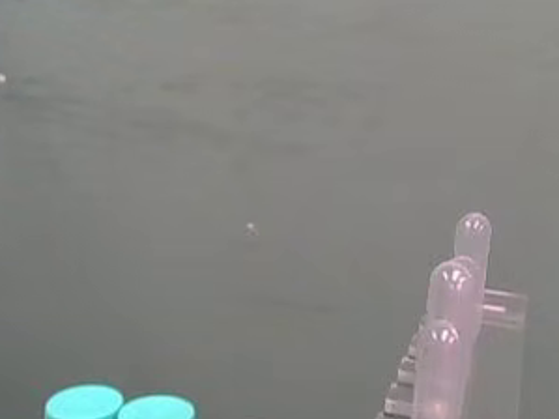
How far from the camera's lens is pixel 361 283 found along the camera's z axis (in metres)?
0.83

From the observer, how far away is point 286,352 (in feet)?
2.89

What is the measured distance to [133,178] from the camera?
891 mm

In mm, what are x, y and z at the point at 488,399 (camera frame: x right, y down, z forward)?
(70, 64, 241)

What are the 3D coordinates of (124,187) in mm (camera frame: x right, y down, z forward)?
(-178, -26, 898)

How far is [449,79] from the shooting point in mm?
736

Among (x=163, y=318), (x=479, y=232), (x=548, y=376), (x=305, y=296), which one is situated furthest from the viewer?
(x=163, y=318)

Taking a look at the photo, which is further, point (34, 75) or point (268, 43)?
point (34, 75)

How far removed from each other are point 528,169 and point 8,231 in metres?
0.63

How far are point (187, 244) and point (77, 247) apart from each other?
14.5cm

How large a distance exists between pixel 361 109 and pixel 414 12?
11.5 centimetres

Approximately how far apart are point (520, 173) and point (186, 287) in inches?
16.36

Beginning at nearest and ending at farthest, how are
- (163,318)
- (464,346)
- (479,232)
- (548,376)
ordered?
(464,346) < (479,232) < (548,376) < (163,318)

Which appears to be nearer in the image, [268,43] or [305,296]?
[268,43]

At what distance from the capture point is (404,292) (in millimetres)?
812

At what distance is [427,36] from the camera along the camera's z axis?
2.408 ft

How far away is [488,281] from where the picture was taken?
775 millimetres

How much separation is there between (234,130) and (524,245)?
0.34 meters

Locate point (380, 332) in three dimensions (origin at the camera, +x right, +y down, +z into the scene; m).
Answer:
(0.116, 0.140, 0.835)

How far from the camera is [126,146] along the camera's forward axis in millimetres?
884

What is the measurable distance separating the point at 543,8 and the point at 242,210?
395mm

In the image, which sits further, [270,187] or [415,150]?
[270,187]

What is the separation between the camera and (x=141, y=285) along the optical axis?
923mm
